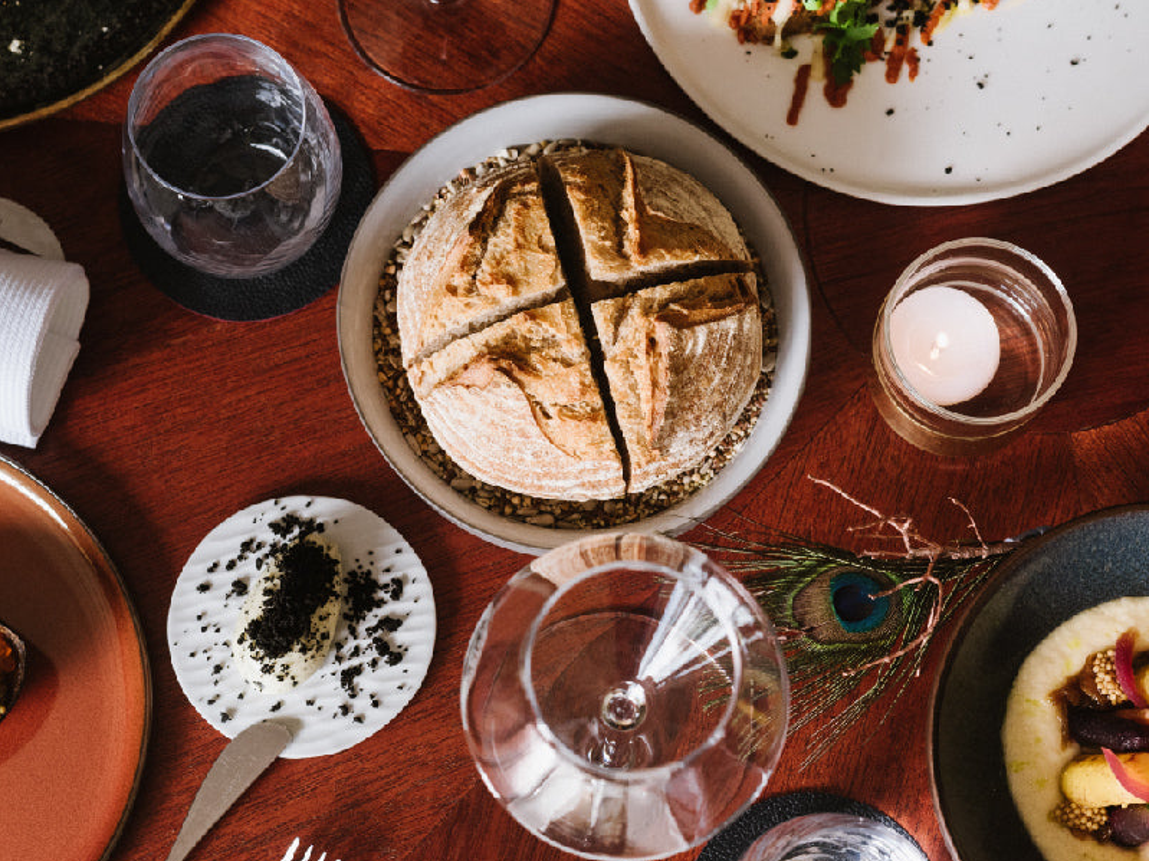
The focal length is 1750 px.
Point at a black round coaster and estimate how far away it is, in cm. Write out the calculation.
Position in the image: (276, 282)
Edges: (166, 295), (377, 190)
Span in pixels = √((377 − 166)² + (295 − 190)²) = 236 px
Physical span ≈ 10.3 cm
Distance from the camera = focal length × physical span / span in pixels = 1750 × 10.3 / 236 = 76.4 cm
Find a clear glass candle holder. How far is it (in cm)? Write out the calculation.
Position in the image: (971, 345)
Edges: (909, 441), (1030, 255)
Span in pixels = √((1030 − 909)² + (441 − 255)²) = 222 px
Physical span ≈ 9.5 cm
Distance from the camera = focal length × physical span / span in pixels = 1750 × 9.5 / 222 = 74.9 cm
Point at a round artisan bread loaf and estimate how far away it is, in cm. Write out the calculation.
Position in the image: (578, 324)
Edges: (400, 331), (761, 316)
Span in pixels = √((761 − 400)² + (331 − 316)²) = 361 px
Physical span ≈ 14.1 cm
Distance from the camera = focal length × physical span / span in pixels = 1750 × 14.1 / 361 = 68.4 cm
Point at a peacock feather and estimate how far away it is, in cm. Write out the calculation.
Position in the image: (856, 613)
Edges: (781, 648), (1005, 542)
Span in pixels = √((1005 − 781)² + (648 − 542)²) = 248 px
Physical span ≈ 10.6 cm
Distance from the camera = focal length × physical span / span in pixels = 1750 × 10.6 / 248 = 74.8 cm
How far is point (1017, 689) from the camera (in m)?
0.714
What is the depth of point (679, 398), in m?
0.679
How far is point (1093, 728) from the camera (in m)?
0.696
